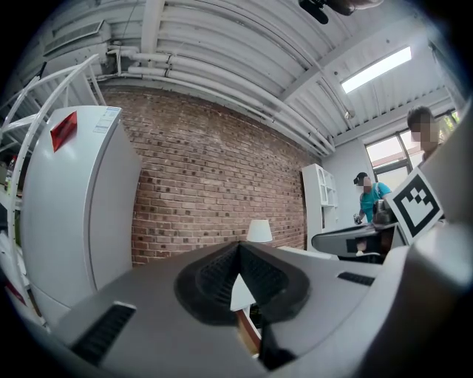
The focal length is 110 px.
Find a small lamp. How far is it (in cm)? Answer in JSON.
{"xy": [259, 231], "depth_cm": 80.7}
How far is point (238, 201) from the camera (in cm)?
110.3
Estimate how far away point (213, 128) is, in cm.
113.0
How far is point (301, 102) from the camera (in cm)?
147.0
